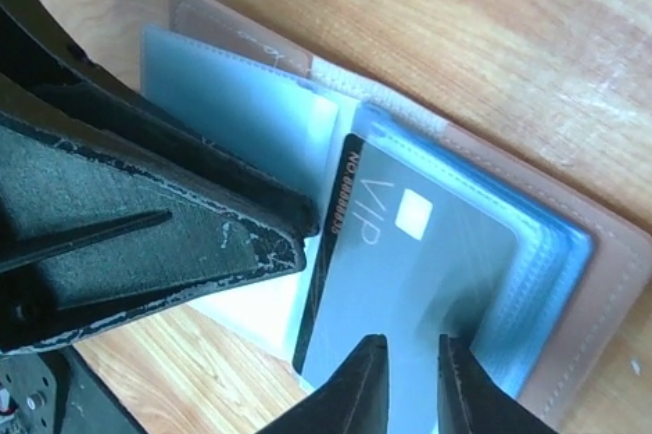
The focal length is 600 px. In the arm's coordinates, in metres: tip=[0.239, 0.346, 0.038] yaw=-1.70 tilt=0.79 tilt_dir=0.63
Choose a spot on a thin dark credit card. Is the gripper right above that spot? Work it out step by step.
Thin dark credit card: pixel (415, 255)
Spot straight below the gripper: (415, 334)
Error right in the image ≈ 0.001 m
Error up in the image ≈ 0.022 m
Image right, in the arm's axes = (cos(yaw), sin(yaw)) = (cos(-1.70), sin(-1.70)) = (-0.129, -0.992)
Image up, in the arm's axes = (-sin(yaw), cos(yaw)) = (0.992, -0.129)
Move = error right × image right + error up × image up = 0.001 × (-0.129, -0.992) + 0.022 × (0.992, -0.129) = (0.022, -0.004) m
New position = tip + move = (0.239, 0.346) + (0.022, -0.004) = (0.261, 0.342) m
Length of the move = √(0.022² + (-0.004)²) = 0.022 m
Lined up (within 0.02 m)? 0.022 ≥ 0.02, so no
